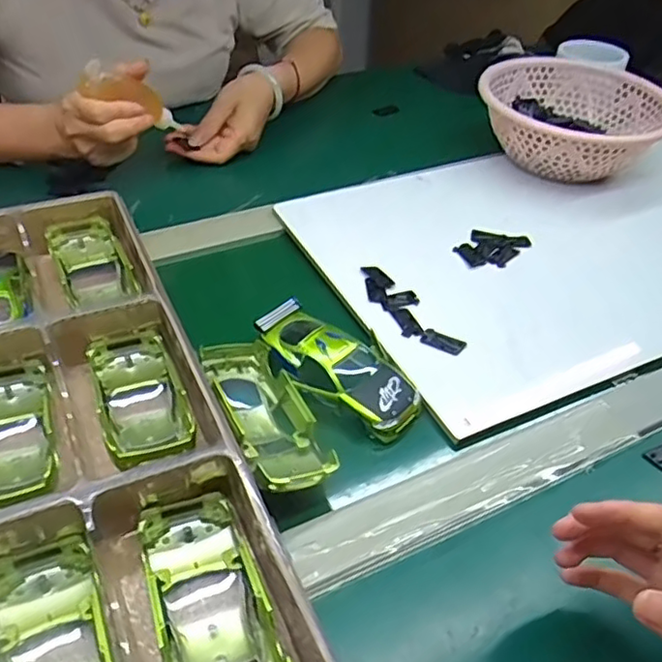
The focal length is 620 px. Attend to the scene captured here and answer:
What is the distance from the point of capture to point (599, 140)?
2.015 ft

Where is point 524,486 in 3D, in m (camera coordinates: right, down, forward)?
(0.124, 0.100, 0.393)

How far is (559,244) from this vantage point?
78.3cm

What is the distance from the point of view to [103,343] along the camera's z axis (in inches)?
17.46

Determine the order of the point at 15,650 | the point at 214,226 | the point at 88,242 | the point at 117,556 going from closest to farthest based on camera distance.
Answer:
the point at 15,650 < the point at 117,556 < the point at 88,242 < the point at 214,226

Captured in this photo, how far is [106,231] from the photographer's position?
53.9 cm

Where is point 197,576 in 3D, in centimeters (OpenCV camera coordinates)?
(-7.2, 13.2, 32.5)

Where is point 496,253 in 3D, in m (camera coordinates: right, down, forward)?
(0.154, -0.072, 0.587)

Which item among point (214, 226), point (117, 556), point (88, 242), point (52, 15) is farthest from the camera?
point (52, 15)

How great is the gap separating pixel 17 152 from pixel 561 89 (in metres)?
0.620

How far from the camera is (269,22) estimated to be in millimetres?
829

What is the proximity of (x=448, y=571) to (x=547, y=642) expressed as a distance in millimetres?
62

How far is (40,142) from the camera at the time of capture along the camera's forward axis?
644 millimetres

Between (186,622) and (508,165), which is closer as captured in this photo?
(186,622)

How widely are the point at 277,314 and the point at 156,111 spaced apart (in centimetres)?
27.4

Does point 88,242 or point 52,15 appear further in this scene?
point 52,15

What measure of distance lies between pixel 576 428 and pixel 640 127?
0.453 metres

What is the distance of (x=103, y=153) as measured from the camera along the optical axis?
611mm

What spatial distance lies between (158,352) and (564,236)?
21.11 inches

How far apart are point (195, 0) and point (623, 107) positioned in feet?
1.681

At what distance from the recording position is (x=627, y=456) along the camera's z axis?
1.406 feet

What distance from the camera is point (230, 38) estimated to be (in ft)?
2.633
